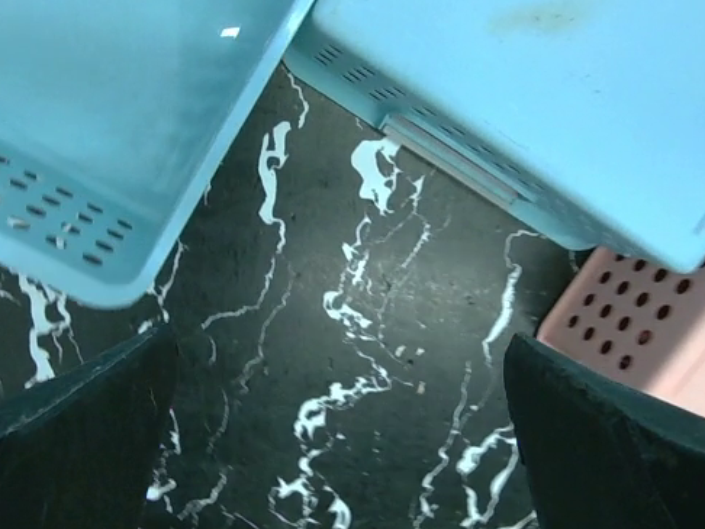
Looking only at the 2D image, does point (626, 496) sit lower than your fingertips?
Yes

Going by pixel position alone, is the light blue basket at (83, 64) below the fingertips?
No

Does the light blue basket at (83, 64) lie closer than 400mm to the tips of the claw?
Yes

